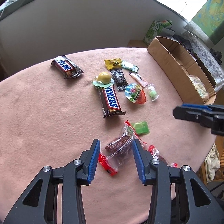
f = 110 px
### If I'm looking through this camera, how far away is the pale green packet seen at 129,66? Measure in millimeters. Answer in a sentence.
Along the camera's viewing axis, the pale green packet seen at 129,66 is 239 mm out.

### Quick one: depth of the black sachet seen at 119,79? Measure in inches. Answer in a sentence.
The black sachet seen at 119,79 sits 8.3 in from the camera.

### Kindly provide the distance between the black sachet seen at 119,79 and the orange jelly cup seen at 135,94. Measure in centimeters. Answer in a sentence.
The orange jelly cup seen at 135,94 lies at a distance from the black sachet seen at 119,79 of about 4.7 cm.

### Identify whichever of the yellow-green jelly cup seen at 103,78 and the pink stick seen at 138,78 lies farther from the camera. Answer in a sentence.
Of the yellow-green jelly cup seen at 103,78 and the pink stick seen at 138,78, the one sitting further away is the pink stick.

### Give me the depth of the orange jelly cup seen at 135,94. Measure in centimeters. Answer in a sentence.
The camera is separated from the orange jelly cup seen at 135,94 by 19.8 cm.

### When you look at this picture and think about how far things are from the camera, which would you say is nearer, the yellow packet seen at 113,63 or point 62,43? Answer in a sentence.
Between the yellow packet seen at 113,63 and point 62,43, the lens is nearest to the yellow packet seen at 113,63.

